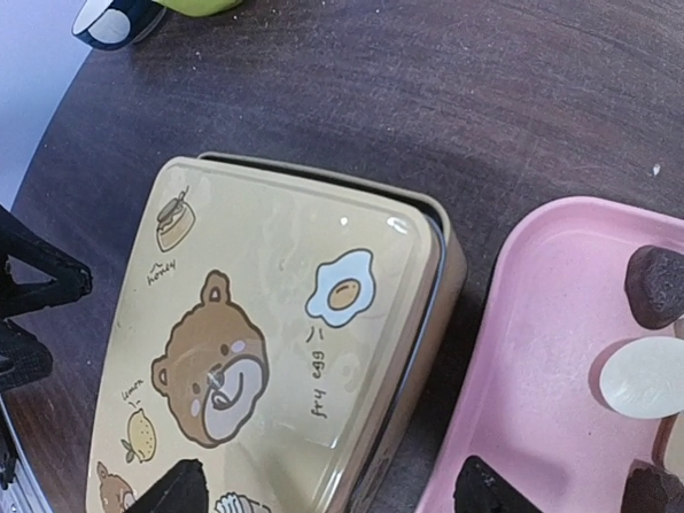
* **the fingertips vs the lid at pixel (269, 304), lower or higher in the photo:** lower
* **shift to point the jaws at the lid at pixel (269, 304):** left: 17 mm / up: 33 mm
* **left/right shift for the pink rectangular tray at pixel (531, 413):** right: 75 mm
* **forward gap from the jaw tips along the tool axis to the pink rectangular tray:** 29 mm
